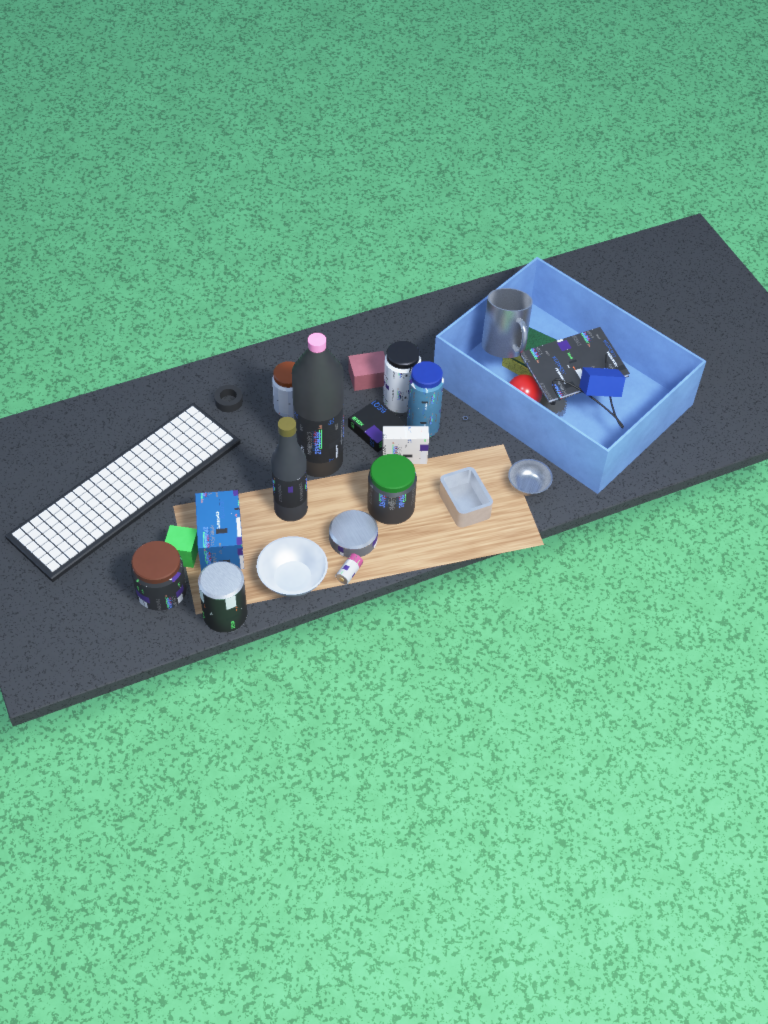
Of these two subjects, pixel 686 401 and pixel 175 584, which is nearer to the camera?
pixel 175 584

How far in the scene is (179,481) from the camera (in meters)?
2.43

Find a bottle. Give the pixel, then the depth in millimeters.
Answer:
(319,407), 2311 millimeters

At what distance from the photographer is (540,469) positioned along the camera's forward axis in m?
2.47

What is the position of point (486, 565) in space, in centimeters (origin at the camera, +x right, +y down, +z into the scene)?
(25.0, 13.0, 330.6)

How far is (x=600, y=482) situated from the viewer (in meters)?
2.43

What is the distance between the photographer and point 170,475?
2.44 meters

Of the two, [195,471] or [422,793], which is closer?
[195,471]

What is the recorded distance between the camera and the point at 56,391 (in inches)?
142.05

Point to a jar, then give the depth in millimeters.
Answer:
(391, 489), 2320 millimeters

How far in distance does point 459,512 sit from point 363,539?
0.18 m

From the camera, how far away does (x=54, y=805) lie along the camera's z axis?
290.1cm

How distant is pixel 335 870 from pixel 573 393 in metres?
1.12

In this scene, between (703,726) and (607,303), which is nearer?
(607,303)

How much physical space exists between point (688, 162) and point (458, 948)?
2614mm

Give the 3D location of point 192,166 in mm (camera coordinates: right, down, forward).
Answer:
(-589, -1063, 4175)

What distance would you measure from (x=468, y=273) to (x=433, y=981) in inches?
80.24

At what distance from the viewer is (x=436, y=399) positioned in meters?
2.44

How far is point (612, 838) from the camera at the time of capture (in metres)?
2.89
